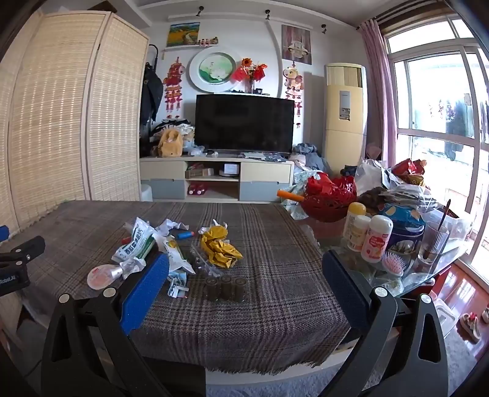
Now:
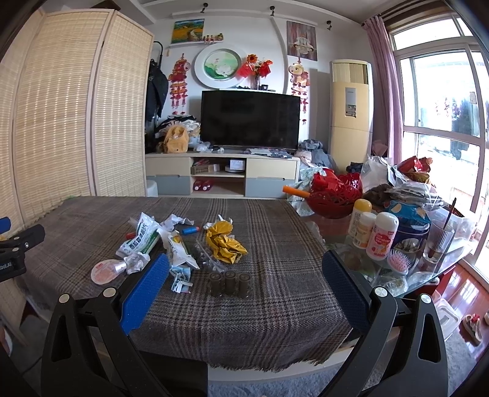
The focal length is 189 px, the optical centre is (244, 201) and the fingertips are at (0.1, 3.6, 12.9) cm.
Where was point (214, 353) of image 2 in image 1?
[211, 357]
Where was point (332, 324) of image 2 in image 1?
[328, 327]
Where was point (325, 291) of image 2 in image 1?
[320, 294]
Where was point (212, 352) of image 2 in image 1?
[210, 356]
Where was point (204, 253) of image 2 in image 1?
[200, 258]
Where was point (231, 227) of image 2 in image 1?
[226, 232]
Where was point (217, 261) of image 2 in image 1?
[213, 265]
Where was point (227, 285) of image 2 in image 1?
[223, 289]
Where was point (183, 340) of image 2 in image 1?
[180, 345]
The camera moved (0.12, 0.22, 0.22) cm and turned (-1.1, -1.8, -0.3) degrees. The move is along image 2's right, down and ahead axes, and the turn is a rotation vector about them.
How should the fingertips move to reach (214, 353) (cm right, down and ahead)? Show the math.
Same point in image 1: (211, 357)
Lens distortion: too large to triangulate
Estimated depth ≈ 22.4 cm
Right of the camera ≈ -4.8 cm
Down from the camera ≈ 24.3 cm
Offset = (right, down, depth) - fingertips = (-4.8, 24.3, 22.4) - (0.1, 3.6, 12.9) = (-4.9, 20.7, 9.5) cm
Between the fingers? no
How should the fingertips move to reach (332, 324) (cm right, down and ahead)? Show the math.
Same point in image 1: (328, 327)
Lens distortion: too large to triangulate
Estimated depth ≈ 21.0 cm
Right of the camera ≈ 12.9 cm
Down from the camera ≈ 18.1 cm
Offset = (right, down, depth) - fingertips = (12.9, 18.1, 21.0) - (0.1, 3.6, 12.9) = (12.8, 14.5, 8.1) cm
Between the fingers? no
